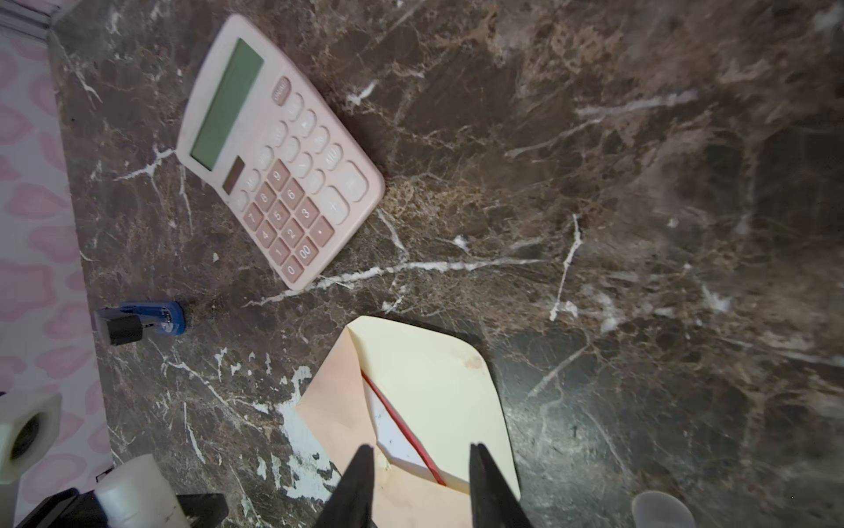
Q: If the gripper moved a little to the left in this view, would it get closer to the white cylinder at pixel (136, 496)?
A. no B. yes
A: B
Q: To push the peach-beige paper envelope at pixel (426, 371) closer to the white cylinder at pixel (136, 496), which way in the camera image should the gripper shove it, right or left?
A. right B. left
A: B
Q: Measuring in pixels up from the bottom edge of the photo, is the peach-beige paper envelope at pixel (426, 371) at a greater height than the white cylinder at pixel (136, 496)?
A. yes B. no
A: A
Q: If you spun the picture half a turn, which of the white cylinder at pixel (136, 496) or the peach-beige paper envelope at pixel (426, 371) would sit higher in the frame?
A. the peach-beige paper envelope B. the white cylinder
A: B
